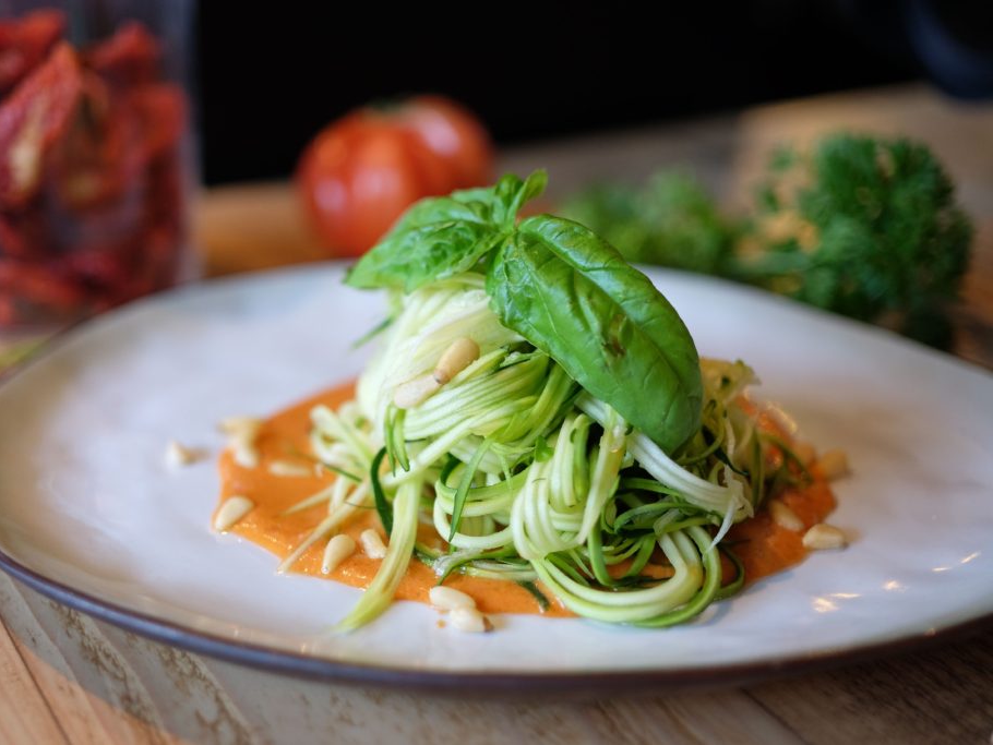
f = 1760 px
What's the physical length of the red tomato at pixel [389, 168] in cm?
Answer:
Somewhere around 7.2cm.
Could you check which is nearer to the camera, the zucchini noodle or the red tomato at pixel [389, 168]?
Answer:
Going with the zucchini noodle.
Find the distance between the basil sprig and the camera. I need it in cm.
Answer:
About 40.3cm from the camera.
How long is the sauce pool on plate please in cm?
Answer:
That's around 14.6cm.
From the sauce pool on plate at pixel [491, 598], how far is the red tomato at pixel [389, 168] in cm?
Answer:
About 27.7cm.
